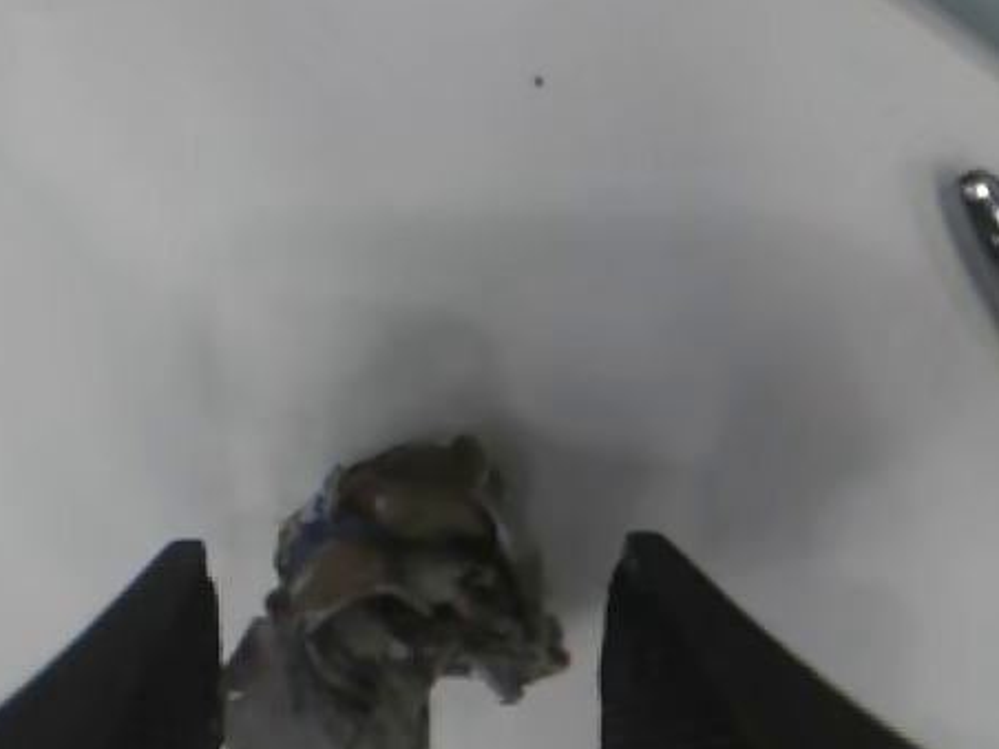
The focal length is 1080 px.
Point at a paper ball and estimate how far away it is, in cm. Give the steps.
Position in the image: (392, 650)
Edges: (227, 745), (506, 524)
Size in pixels = √((506 − 227)² + (745 − 524)²) = 356 px
True size ≈ 3.7 cm
Distance from the camera = focal length × true size / size in pixels = 1080 × 3.7 / 356 = 11.2 cm
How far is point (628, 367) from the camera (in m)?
0.13
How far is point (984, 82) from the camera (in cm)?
11.2
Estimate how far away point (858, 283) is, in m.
0.12
